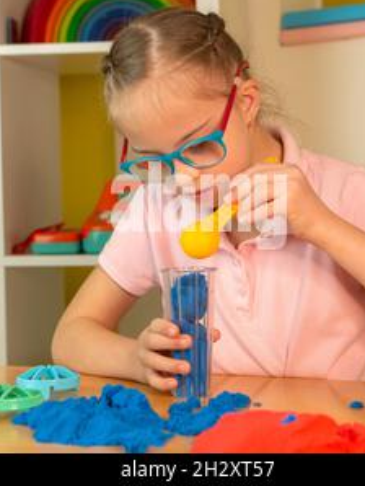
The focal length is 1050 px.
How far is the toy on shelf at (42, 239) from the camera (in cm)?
215.2
